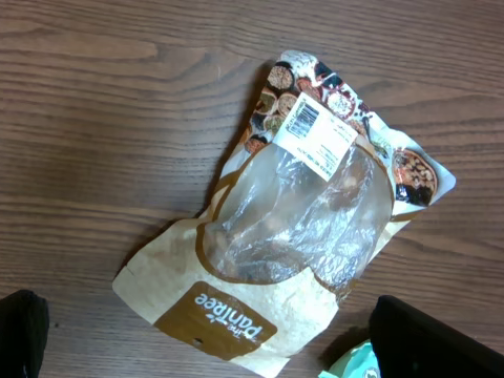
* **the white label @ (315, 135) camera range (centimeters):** 21.6
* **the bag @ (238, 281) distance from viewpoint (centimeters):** 22.1
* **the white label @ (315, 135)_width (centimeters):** 4.4
